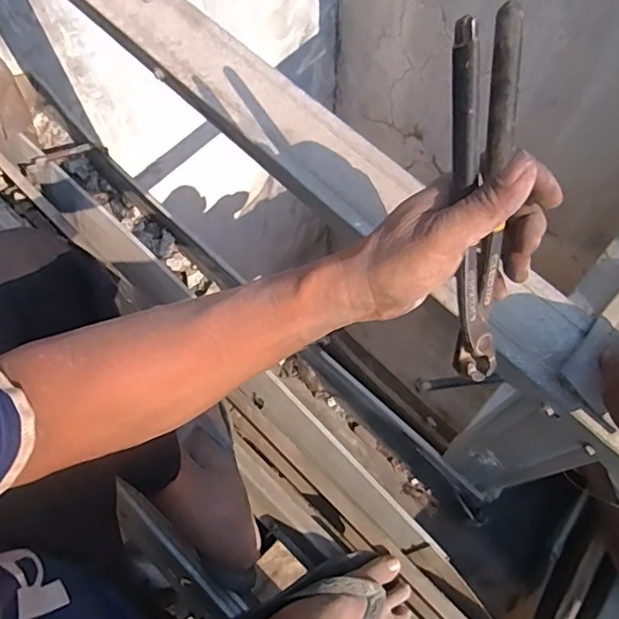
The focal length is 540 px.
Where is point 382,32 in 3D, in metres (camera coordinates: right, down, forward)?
(0.230, -0.867, 1.709)

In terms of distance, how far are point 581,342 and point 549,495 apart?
579 mm

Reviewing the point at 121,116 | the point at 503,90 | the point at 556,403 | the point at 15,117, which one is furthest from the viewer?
the point at 121,116

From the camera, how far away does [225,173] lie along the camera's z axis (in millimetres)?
1866

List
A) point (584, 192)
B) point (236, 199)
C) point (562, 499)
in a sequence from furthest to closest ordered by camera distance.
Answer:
1. point (236, 199)
2. point (584, 192)
3. point (562, 499)

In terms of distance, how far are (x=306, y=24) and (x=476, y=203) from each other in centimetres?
163.1

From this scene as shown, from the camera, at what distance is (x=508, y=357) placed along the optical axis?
43.6cm

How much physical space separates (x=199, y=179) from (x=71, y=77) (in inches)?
24.18

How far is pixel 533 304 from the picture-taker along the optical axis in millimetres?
448

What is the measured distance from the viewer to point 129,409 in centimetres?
34.6

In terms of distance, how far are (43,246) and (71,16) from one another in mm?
828

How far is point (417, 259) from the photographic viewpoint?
299 millimetres

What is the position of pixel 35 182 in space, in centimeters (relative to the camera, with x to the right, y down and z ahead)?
(-48.7, -22.5, 96.5)

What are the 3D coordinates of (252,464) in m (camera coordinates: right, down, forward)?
(-0.076, 0.207, 0.726)

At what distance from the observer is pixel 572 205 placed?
1.595 metres

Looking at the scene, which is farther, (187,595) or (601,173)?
(601,173)

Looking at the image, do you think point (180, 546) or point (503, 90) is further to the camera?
point (180, 546)

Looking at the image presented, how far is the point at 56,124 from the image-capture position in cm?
113.1

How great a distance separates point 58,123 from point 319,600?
3.397ft

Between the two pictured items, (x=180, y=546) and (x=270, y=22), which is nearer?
(x=180, y=546)

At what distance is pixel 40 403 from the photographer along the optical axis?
1.087 ft

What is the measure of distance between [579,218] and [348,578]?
1366 millimetres

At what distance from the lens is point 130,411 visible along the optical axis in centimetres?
34.7
